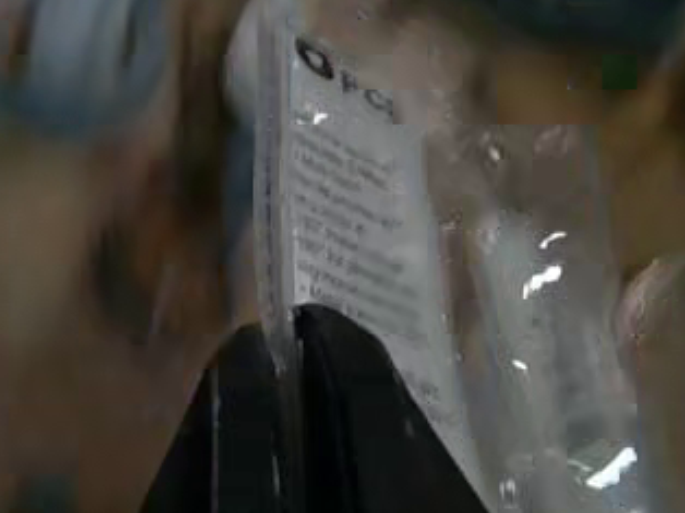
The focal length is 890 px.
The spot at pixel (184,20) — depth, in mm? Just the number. 254
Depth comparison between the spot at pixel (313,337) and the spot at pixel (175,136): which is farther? spot at pixel (175,136)
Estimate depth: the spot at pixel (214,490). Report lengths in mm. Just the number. 74
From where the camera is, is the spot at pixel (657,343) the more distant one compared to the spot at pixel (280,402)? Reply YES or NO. YES
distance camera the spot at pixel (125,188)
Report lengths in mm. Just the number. 232
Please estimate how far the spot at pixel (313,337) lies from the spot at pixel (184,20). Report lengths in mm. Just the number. 182
